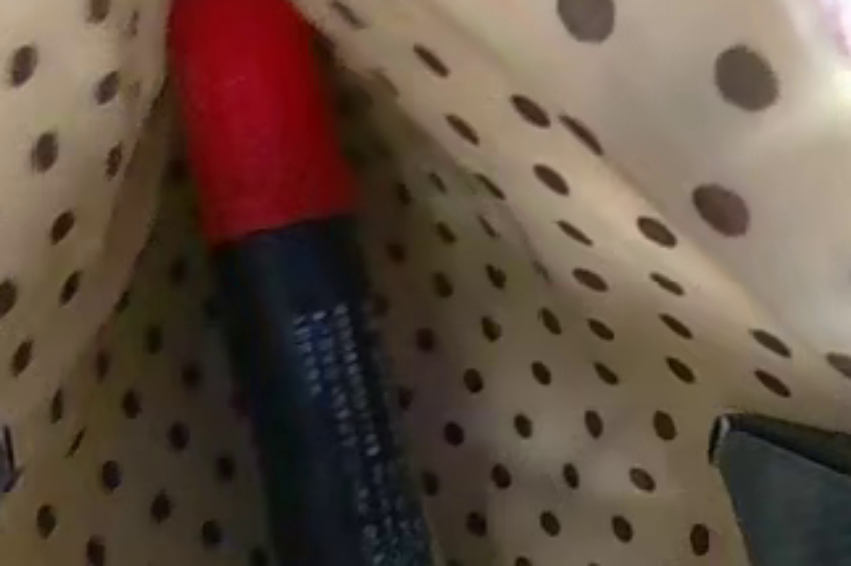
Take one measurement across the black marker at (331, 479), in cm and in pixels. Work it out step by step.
Physical span ≈ 1.6 cm
Opposite edges: (266, 495), (399, 464)
Span in the image = √((399 - 266)² + (495 - 464)²) = 137 px
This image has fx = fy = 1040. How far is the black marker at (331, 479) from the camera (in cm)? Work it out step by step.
Depth = focal length · physical span / span in the image = 1040 · 1.6 / 137 = 12.1 cm
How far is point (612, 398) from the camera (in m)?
0.127
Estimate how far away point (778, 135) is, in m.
0.061
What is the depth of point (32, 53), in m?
0.091
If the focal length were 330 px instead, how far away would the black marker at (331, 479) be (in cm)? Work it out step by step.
Depth = focal length · physical span / span in the image = 330 · 1.6 / 137 = 3.9 cm
